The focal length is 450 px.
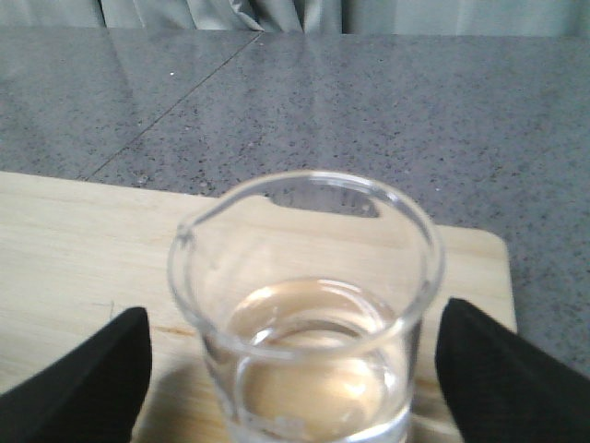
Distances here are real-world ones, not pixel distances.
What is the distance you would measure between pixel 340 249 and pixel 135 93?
27.8 centimetres

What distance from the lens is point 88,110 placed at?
340 mm

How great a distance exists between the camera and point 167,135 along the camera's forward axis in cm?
30.0

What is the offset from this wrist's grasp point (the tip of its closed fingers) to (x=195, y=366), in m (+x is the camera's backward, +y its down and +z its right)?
(-0.015, 0.013, -0.030)

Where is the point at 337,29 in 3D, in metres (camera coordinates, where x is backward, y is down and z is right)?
(-0.468, -0.187, 0.041)

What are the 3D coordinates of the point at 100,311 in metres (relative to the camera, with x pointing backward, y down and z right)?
(-0.152, 0.033, -0.066)

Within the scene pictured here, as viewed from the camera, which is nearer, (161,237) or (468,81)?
(161,237)

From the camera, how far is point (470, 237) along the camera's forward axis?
0.172 metres

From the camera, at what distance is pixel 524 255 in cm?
18.8

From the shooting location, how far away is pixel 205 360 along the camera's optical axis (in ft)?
0.426

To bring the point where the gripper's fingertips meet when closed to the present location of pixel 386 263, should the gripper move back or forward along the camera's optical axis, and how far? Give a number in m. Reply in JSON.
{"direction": "forward", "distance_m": 0.040}

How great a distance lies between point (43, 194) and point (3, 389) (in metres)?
0.108

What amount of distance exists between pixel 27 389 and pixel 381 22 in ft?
1.581

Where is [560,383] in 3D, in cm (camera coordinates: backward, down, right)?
(-7.6, 2.9, 4.4)

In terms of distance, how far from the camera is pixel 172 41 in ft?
1.562

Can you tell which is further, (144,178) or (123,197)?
(144,178)

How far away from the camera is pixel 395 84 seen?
349 millimetres

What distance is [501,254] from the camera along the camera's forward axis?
0.534ft

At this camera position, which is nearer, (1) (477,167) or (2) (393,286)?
(2) (393,286)

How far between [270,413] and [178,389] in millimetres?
46

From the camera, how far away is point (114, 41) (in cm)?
48.9

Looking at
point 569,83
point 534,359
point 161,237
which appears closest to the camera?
point 534,359

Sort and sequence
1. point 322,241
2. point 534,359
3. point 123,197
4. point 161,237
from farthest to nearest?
point 123,197
point 161,237
point 322,241
point 534,359

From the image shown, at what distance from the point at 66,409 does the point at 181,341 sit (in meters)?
0.070

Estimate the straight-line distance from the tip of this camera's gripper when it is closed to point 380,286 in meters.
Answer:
0.041

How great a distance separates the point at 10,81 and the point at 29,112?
8.6cm

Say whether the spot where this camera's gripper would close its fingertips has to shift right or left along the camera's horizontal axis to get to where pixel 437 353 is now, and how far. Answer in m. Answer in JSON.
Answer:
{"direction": "right", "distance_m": 0.033}
